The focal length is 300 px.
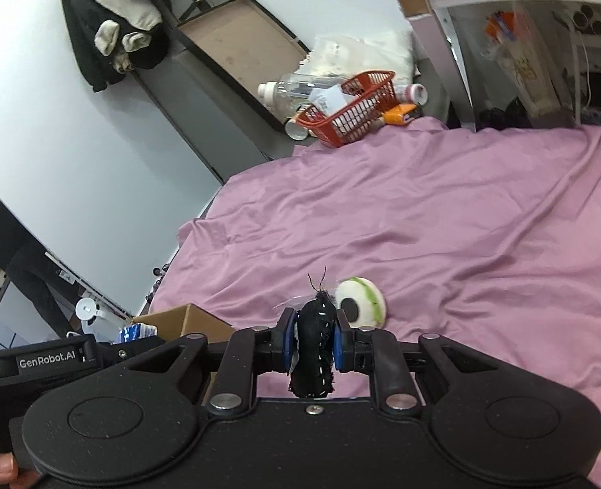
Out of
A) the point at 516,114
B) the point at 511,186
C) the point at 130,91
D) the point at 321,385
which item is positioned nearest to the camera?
the point at 321,385

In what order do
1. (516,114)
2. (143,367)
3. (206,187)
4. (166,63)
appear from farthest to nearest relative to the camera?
1. (206,187)
2. (166,63)
3. (516,114)
4. (143,367)

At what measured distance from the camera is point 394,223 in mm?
336

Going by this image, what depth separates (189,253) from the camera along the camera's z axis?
0.561 metres

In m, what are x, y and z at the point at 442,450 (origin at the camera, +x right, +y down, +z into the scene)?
(0.025, 0.037, 0.040)

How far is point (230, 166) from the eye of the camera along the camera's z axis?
1557 millimetres

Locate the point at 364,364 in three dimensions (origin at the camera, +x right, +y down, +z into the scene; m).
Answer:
(0.021, 0.040, 0.092)

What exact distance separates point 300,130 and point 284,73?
23.2 cm

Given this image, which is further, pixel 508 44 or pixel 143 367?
pixel 508 44

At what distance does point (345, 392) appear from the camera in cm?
24.8

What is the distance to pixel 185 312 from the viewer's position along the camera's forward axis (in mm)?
327

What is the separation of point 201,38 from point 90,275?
1126 millimetres

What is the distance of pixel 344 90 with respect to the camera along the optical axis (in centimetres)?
57.5

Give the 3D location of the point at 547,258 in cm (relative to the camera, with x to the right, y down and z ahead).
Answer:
(23.3, 1.4, 21.1)

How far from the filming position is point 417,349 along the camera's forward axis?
0.283ft

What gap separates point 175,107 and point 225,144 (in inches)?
13.47

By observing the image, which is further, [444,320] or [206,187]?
[206,187]

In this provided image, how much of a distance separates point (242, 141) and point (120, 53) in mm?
737

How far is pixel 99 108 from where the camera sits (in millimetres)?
1095

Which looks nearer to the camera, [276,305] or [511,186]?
[511,186]

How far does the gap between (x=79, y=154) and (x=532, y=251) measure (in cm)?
156.1

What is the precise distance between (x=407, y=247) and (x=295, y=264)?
149 millimetres

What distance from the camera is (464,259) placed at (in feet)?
0.817
